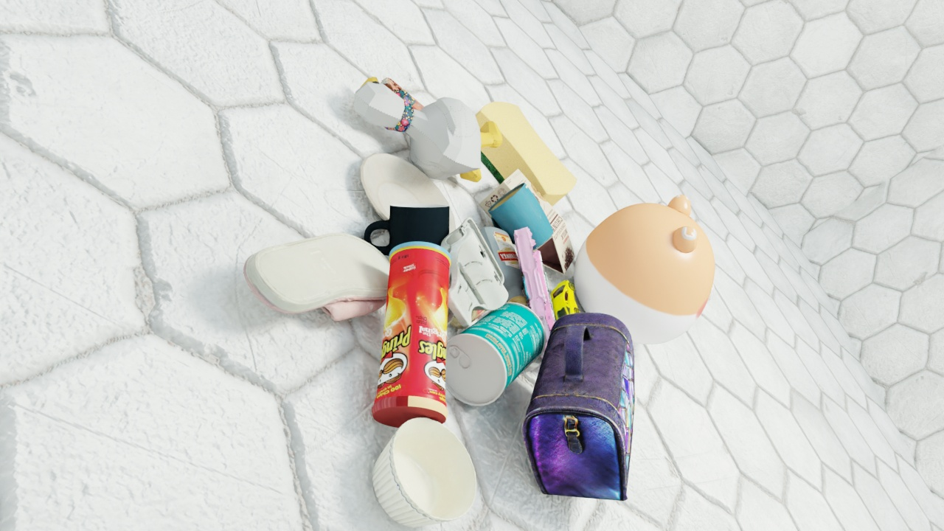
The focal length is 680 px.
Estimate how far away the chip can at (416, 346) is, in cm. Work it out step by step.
Edges: (411, 242), (408, 420)
Physical span across the view ~ 21.7 cm
Span in pixels = sqrt((411 - 408)**2 + (420 - 242)**2) = 178 px
Depth = focal length * physical span / span in pixels = 680 * 21.7 / 178 = 82.9 cm
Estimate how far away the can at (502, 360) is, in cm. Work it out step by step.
Edges: (449, 393), (531, 310)
Physical span across the view ~ 16.2 cm
Span in pixels = sqrt((531 - 449)**2 + (393 - 310)**2) = 117 px
Depth = focal length * physical span / span in pixels = 680 * 16.2 / 117 = 94.2 cm
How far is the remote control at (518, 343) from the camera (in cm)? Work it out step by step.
Edges: (499, 309), (529, 363)
Physical span across the view ~ 9.8 cm
Span in pixels = sqrt((529 - 499)**2 + (363 - 309)**2) = 62 px
Depth = focal length * physical span / span in pixels = 680 * 9.8 / 62 = 107.5 cm
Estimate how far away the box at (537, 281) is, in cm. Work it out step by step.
Edges: (520, 228), (547, 343)
Physical span across the view ~ 19.8 cm
Span in pixels = sqrt((547 - 520)**2 + (343 - 228)**2) = 118 px
Depth = focal length * physical span / span in pixels = 680 * 19.8 / 118 = 114.1 cm
